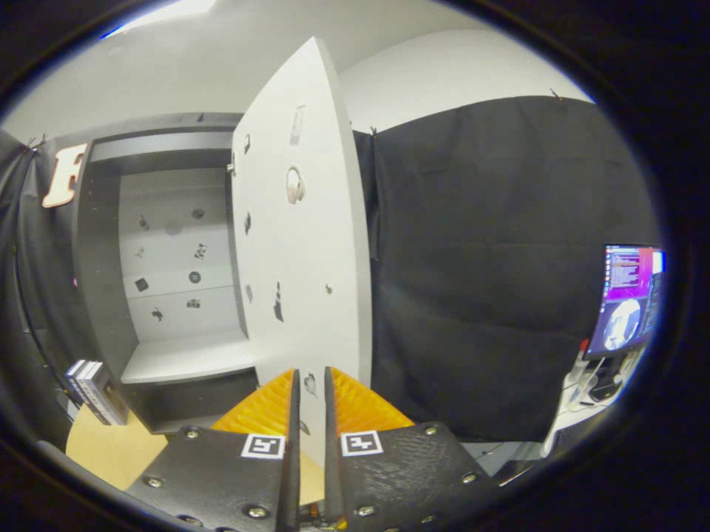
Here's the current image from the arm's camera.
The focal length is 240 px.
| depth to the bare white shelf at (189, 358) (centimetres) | 46.3 |
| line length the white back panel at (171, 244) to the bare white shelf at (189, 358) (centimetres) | 39.8 |
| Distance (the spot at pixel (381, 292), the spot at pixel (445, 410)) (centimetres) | 77.6 |
